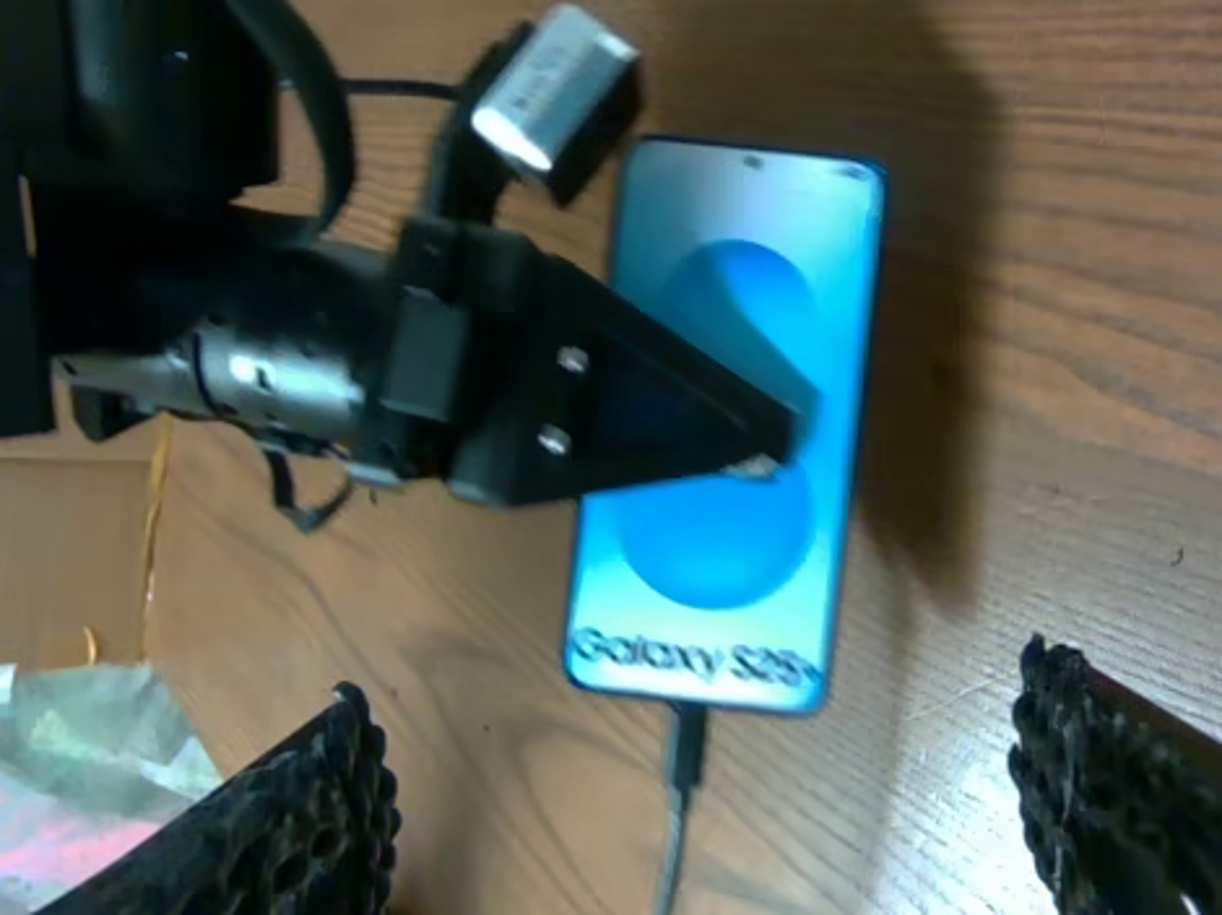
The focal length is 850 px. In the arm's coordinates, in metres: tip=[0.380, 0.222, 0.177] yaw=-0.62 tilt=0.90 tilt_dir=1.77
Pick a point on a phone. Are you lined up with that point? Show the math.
Phone: pixel (747, 224)
Spot straight below the gripper: (1133, 644)
Gap right in the picture ≈ -0.067 m
Gap up in the picture ≈ 0.113 m
Picture right, in the arm's axes = (cos(yaw), sin(yaw)) = (cos(-0.62), sin(-0.62)) = (0.814, -0.581)
Picture up, in the arm's axes = (-sin(yaw), cos(yaw)) = (0.581, 0.814)
Move = gap right × picture right + gap up × picture up = -0.067 × (0.814, -0.581) + 0.113 × (0.581, 0.814) = (0.011, 0.131) m
New position = tip + move = (0.380, 0.222) + (0.011, 0.131) = (0.391, 0.353) m
Length of the move = √(0.011² + 0.131²) = 0.131 m
Lined up (within 0.02 m)? 0.131 ≥ 0.02, so no
